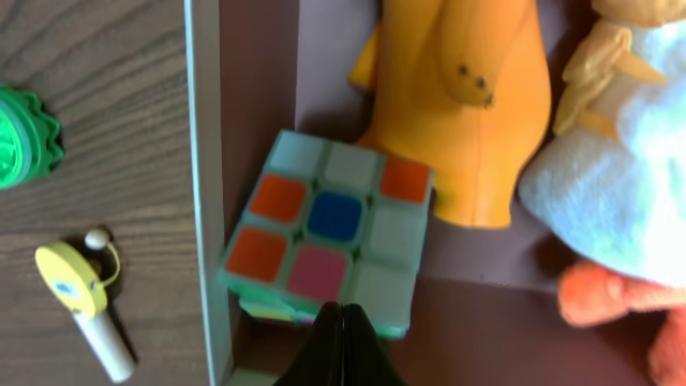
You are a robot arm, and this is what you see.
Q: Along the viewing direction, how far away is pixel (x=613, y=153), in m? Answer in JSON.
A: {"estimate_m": 0.109}
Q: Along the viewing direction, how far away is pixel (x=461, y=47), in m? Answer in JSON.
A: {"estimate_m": 0.094}
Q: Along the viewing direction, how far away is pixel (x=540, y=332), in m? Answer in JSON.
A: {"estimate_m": 0.156}
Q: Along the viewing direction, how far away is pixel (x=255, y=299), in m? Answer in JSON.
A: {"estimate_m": 0.115}
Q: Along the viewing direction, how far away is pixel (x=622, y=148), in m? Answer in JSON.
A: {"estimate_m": 0.107}
